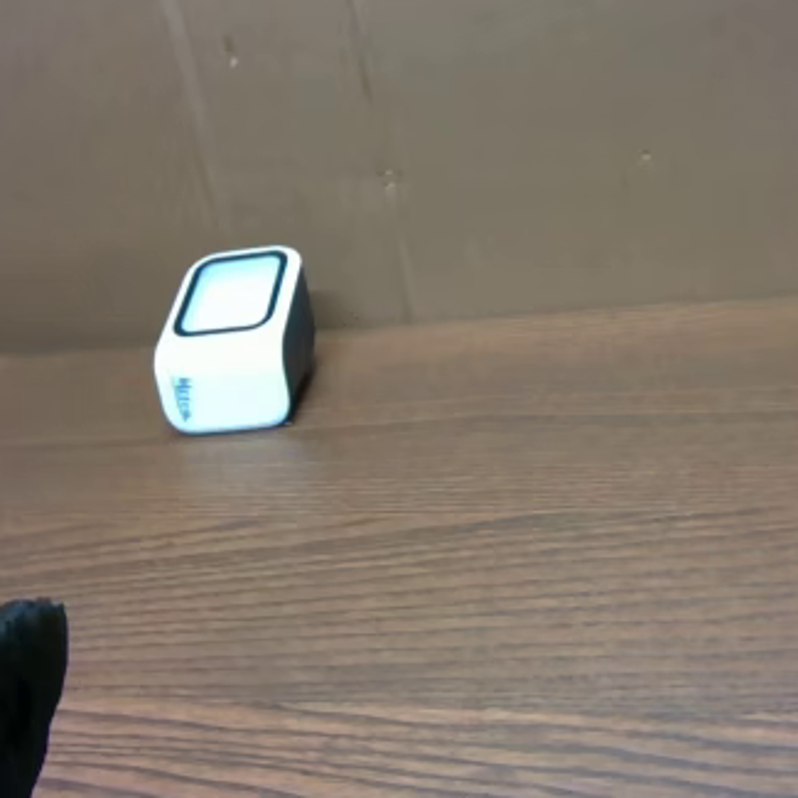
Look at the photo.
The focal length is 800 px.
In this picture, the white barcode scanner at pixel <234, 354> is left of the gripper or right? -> The white barcode scanner at pixel <234, 354>? left.
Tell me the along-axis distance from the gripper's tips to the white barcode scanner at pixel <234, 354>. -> 0.388 m or so.
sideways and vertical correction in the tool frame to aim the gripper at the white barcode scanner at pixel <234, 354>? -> It's 0.139 m left and 0.140 m down in the gripper's frame.
